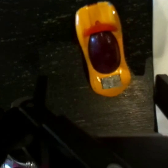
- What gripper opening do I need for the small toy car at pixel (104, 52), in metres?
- 0.028 metres.
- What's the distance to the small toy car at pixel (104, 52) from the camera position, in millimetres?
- 156 millimetres.
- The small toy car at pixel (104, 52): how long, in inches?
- 2.8 inches.
